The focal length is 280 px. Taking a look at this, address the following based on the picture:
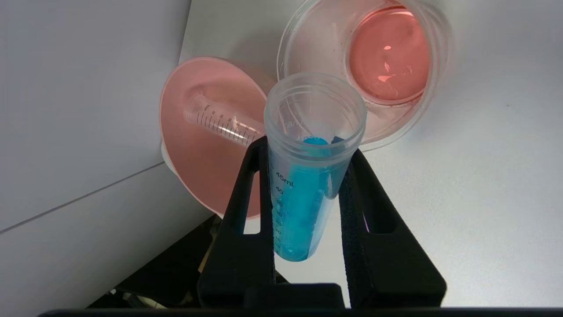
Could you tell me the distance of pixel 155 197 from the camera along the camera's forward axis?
0.509 meters

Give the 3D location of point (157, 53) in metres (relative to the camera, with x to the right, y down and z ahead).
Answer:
(-0.136, -0.116, 0.318)

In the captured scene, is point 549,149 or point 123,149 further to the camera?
point 123,149

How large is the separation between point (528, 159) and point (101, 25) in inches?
14.00

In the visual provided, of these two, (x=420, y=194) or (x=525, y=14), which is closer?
(x=525, y=14)

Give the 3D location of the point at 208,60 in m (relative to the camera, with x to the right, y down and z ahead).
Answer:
(-0.055, -0.074, 0.221)

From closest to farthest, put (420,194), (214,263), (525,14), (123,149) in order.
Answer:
(214,263)
(525,14)
(420,194)
(123,149)

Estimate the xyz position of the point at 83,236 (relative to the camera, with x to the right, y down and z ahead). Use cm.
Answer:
(-28.2, 11.6, 40.5)

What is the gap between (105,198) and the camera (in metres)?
0.393

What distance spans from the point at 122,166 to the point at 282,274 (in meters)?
0.264

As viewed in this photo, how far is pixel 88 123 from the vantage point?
0.975 ft

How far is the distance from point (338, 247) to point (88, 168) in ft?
1.008

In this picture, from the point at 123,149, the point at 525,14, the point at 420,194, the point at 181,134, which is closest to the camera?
the point at 525,14

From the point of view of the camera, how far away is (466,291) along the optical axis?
0.257 meters

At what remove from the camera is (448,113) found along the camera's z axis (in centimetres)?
21.7

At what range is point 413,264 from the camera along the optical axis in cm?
6.9

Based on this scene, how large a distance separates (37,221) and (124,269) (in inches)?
12.65

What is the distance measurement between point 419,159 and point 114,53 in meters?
0.299

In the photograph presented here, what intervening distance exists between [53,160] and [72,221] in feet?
0.388

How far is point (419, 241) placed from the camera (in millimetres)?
266

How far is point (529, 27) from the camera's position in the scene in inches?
6.97

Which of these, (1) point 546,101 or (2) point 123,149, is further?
(2) point 123,149

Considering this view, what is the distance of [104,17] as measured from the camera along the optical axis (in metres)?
0.244
